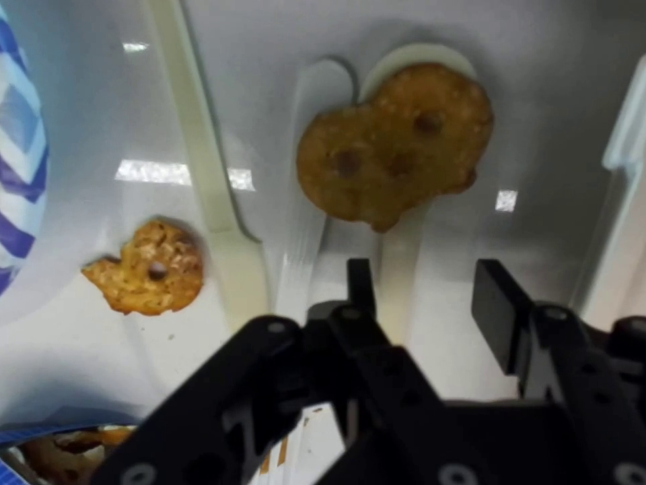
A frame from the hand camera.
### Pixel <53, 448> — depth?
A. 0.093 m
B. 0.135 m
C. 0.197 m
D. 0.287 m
C

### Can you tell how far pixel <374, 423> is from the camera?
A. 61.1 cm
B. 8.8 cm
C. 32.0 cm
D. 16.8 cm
B

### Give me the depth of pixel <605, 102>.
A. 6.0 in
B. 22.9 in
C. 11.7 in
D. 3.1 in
A

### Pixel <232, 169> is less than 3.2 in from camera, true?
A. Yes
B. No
B

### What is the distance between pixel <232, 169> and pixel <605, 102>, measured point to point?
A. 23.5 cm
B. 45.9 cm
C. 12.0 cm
C

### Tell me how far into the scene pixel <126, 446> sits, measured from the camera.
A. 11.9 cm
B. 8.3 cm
B

